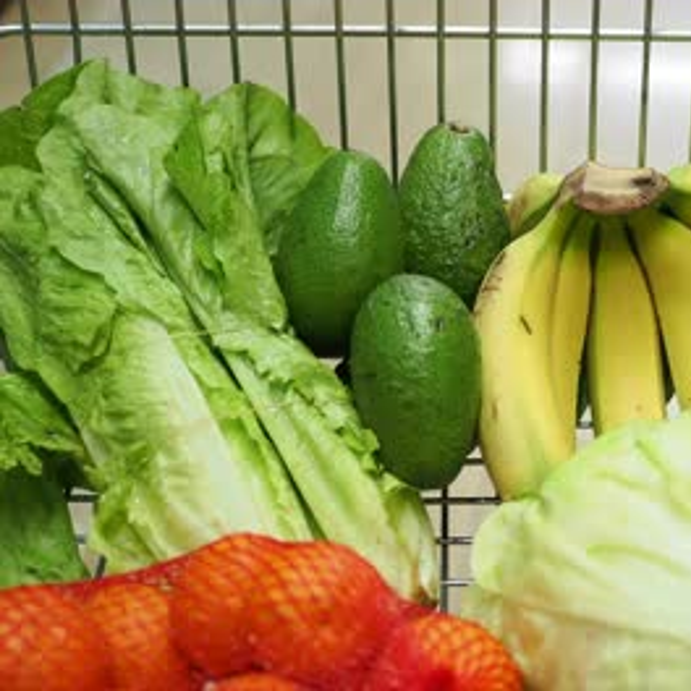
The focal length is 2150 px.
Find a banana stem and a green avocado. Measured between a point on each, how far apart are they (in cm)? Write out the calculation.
Banana stem: pixel (613, 187), depth ≈ 104.2 cm
Green avocado: pixel (417, 378), depth ≈ 101.2 cm
Gap in the image plane ≈ 13.1 cm
Depth gap = 104.2 - 101.2 = 3.0 cm
Distance = sqrt(gap in the image plane^2 + depth gap^2) = sqrt(13.1^2 + 3.0^2) = 13.4 cm
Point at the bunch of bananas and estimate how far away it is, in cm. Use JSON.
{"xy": [619, 307], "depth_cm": 111.1}
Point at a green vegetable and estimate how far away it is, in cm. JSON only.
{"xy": [242, 289], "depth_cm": 105.4}
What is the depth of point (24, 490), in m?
1.030
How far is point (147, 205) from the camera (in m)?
1.067
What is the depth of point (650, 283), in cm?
111.2
